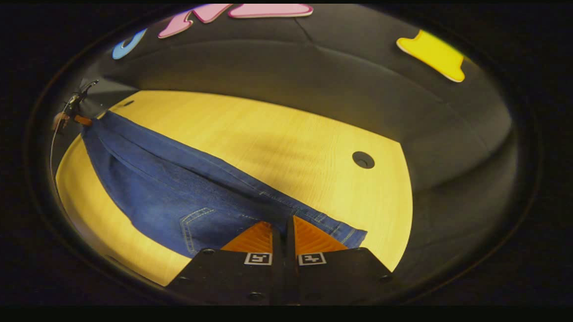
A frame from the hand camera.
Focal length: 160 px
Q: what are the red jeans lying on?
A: the jeans are actually blue, and they're lying on a light wood tabletop.
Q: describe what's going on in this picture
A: a wide fisheye view looks down at a wooden table with a piece of denim clothing spread across it. the gripper's orange fingers are at the denim near the bottom, and another device is at the far left end of it. the surroundings are dark, with some colourful shapes along the top.
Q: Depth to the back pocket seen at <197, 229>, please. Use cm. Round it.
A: ~15 cm
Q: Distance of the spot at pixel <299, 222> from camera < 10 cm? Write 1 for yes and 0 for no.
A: 0
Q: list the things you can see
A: jeans, wooden table, orange gripper fingers, black-and-white markers, colourful shapes, device at the left
